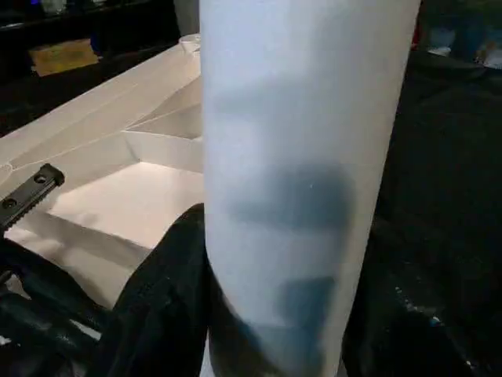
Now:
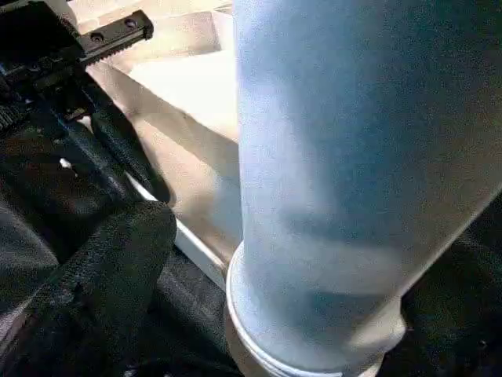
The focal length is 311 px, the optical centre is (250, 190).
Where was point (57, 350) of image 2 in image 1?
out of view
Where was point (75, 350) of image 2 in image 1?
out of view
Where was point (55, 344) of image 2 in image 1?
out of view
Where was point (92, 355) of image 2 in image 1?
out of view
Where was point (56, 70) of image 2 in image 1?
out of view
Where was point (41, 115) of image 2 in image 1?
out of view
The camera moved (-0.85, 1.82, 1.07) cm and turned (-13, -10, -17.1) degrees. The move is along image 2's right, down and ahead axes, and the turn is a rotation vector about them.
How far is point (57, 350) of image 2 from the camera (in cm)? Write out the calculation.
Match in image 1: out of view, so can't triangulate
Estimated depth ~ 4.8 cm
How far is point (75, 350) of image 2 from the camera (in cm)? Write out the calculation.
Match in image 1: out of view, so can't triangulate
Estimated depth ~ 5.1 cm
